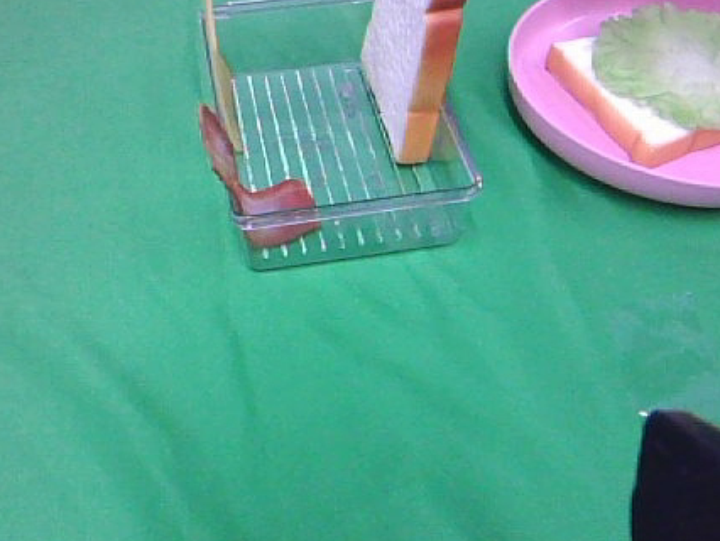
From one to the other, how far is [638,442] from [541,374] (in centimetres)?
5.3

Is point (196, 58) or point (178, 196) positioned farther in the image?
point (196, 58)

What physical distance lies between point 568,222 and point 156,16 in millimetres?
336

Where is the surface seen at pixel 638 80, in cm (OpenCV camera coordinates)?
(17.0, -11.7, 52.8)

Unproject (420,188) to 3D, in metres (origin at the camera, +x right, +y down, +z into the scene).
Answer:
(0.036, -0.050, 0.508)

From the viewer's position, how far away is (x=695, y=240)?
0.491 m

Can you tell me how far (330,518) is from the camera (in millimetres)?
376

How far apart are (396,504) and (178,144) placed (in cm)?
26.9

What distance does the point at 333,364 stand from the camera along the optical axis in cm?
42.7

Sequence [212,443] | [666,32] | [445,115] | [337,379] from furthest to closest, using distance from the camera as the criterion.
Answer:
1. [666,32]
2. [445,115]
3. [337,379]
4. [212,443]

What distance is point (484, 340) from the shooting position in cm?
44.1

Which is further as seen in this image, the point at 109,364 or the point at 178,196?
the point at 178,196

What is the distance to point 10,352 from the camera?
0.422m

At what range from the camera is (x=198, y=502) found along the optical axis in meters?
0.377

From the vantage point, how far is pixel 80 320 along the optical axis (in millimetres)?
437

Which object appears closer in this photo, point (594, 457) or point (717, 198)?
point (594, 457)

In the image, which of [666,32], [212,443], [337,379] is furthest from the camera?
[666,32]

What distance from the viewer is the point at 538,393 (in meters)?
0.423

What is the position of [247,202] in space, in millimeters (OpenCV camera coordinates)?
(-60, -37, 444)

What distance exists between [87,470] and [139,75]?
293 millimetres

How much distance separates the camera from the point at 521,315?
0.452 metres

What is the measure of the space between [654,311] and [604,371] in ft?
0.165

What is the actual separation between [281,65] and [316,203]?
0.133m
